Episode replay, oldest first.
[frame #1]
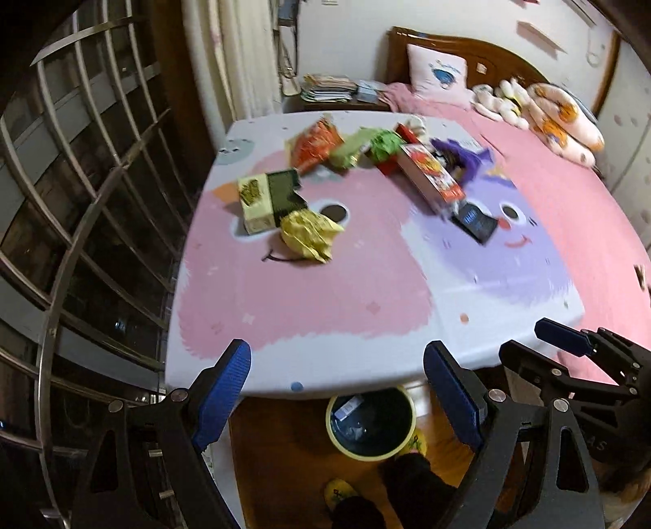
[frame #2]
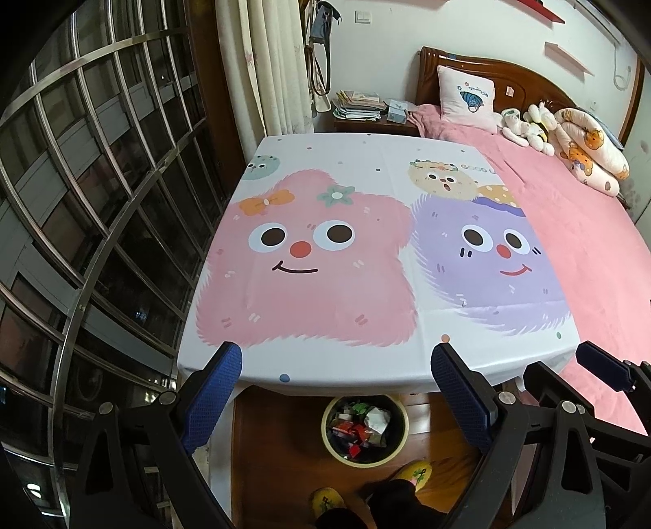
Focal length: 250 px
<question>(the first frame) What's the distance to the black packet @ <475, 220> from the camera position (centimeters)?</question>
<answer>That's 36.3cm.</answer>
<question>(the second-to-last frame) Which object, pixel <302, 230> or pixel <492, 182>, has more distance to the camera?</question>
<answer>Farther: pixel <492, 182></answer>
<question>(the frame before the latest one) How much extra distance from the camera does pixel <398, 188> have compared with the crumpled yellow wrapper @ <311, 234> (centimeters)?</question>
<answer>10.9cm more distance.</answer>
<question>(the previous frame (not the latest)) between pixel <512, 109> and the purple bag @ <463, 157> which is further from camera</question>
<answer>Pixel <512, 109>.</answer>
